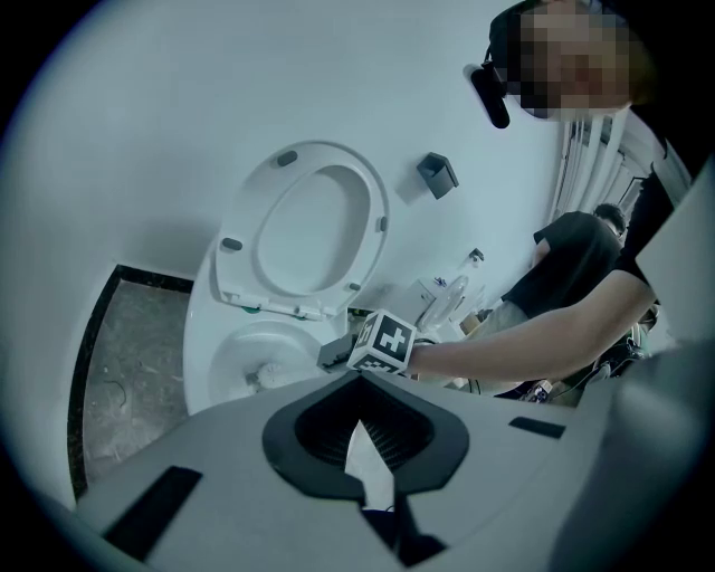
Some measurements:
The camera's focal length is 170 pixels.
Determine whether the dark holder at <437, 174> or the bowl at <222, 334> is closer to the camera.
Pretty sure it's the bowl.
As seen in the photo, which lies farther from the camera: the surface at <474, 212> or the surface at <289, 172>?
The surface at <474, 212>, by depth.
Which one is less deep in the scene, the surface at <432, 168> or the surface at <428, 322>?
That would be the surface at <432, 168>.
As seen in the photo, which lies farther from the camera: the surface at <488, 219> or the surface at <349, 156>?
The farther one is the surface at <488, 219>.
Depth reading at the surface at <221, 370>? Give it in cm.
Looks like 30.3 centimetres.
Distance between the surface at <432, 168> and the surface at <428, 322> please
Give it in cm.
~86.9 centimetres
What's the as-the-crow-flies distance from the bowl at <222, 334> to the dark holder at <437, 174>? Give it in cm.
approx 90.1 centimetres
